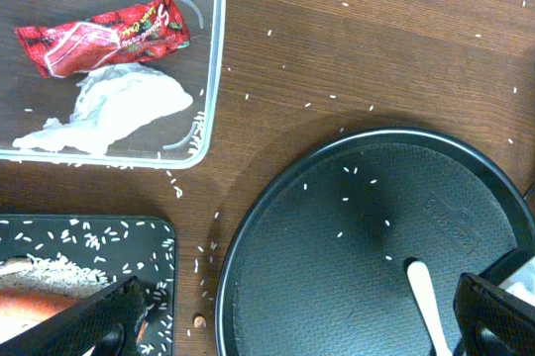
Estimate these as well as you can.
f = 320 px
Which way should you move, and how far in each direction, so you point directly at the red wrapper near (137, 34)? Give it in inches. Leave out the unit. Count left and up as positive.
[5.8, 2.5]
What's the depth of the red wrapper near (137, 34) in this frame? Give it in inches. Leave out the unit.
11.1
